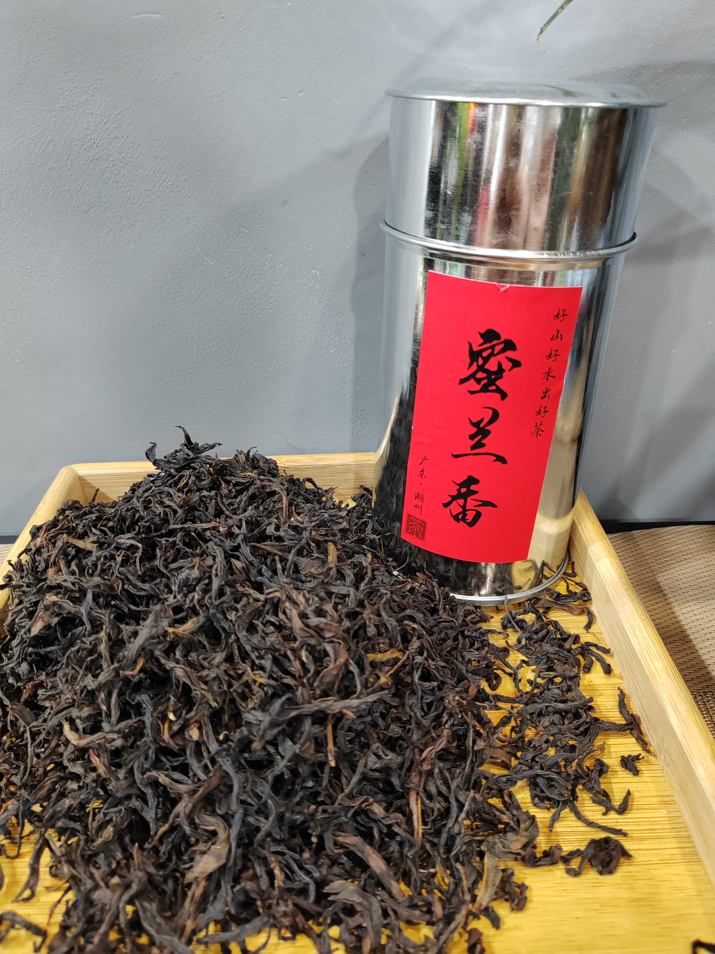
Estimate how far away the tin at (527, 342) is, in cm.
32.6
